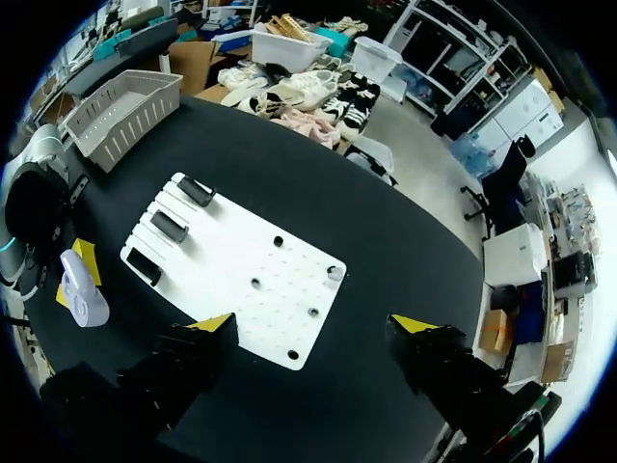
Give me the depth of the spot at pixel (415, 241). Answer in m.
0.34 m
Give me the direct distance from the spot at pixel (480, 179) to the board seen at (241, 290). Answer in m.
3.14 m
Distance of the board seen at (241, 290) from the lens (m)?
0.23 m
Distance, the spot at pixel (347, 394) to the spot at pixel (292, 72) (m)?
1.28 m
Which one's further back, the spot at pixel (361, 117) or the spot at pixel (336, 330)?
the spot at pixel (361, 117)
